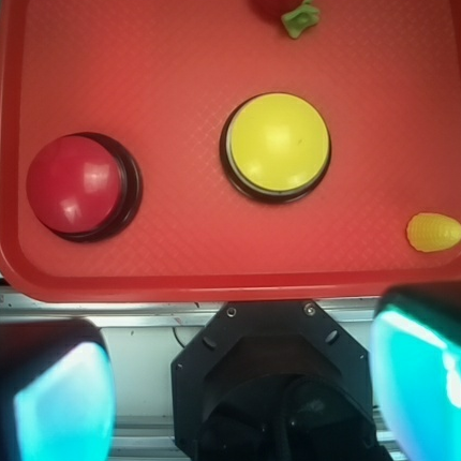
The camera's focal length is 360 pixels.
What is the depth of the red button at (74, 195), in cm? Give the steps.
True size ≈ 7.0 cm
Opposite edges: (74, 135), (74, 233)
Apparent size = 233 − 135 = 98 px
Depth = focal length × true size / apparent size = 360 × 7.0 / 98 = 25.7 cm
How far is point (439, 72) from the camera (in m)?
0.29
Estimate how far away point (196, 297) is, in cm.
26.7
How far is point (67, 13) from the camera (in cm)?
28.8
